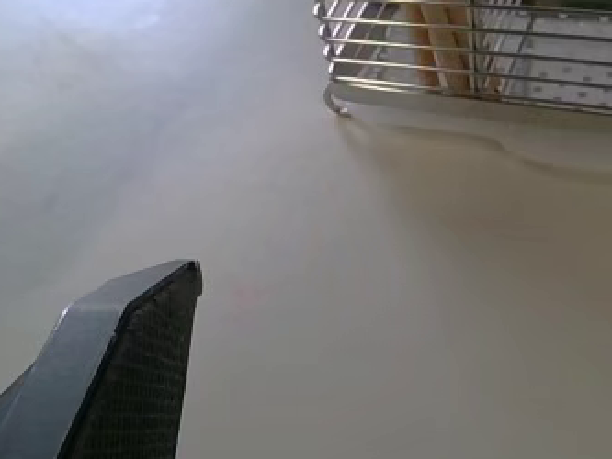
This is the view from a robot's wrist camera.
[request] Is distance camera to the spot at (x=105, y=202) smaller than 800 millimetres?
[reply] Yep.
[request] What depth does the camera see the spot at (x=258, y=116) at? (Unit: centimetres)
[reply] 35 centimetres.
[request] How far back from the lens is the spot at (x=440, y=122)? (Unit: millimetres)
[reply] 318 millimetres.
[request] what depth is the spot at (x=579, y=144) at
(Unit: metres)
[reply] 0.29 metres.
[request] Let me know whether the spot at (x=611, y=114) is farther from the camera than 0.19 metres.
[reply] Yep.
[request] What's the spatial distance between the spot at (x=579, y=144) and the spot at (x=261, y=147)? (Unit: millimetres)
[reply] 137 millimetres.
